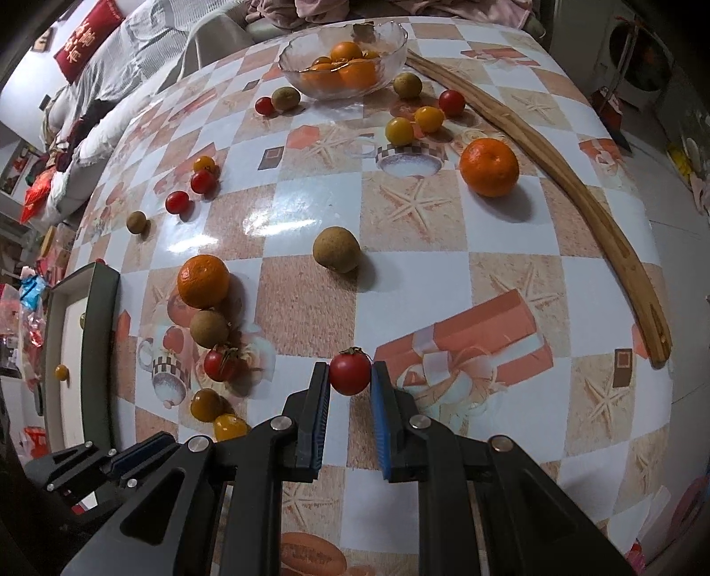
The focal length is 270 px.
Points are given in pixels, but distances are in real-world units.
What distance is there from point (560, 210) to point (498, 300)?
8.7 centimetres

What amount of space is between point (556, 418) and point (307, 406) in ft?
0.46

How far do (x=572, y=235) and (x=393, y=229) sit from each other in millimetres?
126

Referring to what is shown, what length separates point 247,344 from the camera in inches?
6.49

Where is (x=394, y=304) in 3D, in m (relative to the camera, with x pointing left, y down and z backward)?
(-0.026, 0.001, -0.151)

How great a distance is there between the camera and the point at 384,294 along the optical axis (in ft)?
0.50

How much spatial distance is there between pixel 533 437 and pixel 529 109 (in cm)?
26.4

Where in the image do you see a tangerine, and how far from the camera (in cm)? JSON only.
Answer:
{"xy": [489, 166], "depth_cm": 12.8}

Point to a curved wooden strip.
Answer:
[577,191]

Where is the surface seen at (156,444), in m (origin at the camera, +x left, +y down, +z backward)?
(0.125, 0.093, -0.127)

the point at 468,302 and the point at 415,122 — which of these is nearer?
the point at 468,302

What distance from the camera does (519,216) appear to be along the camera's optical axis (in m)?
0.14

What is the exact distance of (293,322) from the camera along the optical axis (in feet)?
0.53

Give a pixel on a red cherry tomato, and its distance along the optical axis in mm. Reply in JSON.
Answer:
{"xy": [349, 370], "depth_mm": 115}

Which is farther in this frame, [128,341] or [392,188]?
[128,341]

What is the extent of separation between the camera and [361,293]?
15.6 cm

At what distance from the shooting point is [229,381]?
0.16m

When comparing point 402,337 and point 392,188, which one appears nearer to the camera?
point 402,337

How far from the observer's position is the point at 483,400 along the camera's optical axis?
127 millimetres

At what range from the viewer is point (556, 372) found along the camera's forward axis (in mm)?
119

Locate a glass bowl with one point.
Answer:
(293, 53)
